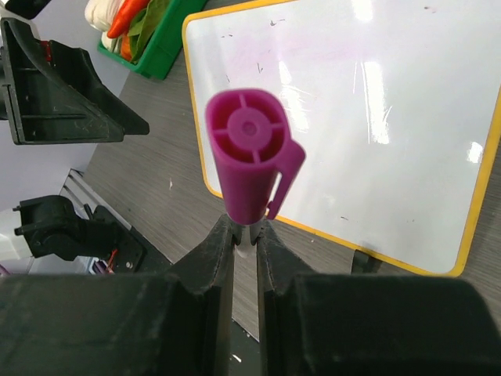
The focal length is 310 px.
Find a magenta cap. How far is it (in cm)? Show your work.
Position in the image: (254, 148)
Opposite edges: (216, 162), (296, 144)
Apparent span = sqrt((296 - 216)^2 + (162 - 144)^2) = 82 px
Physical span ≈ 1.7 cm
Distance = focal length * physical span / apparent span = 310 * 1.7 / 82 = 6.4 cm
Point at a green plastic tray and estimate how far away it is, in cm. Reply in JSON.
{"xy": [155, 63], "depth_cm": 56.2}
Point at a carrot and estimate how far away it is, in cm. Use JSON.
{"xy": [120, 27], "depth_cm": 55.9}
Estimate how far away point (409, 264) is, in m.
0.250
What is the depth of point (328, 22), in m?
0.223
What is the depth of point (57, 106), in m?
0.269
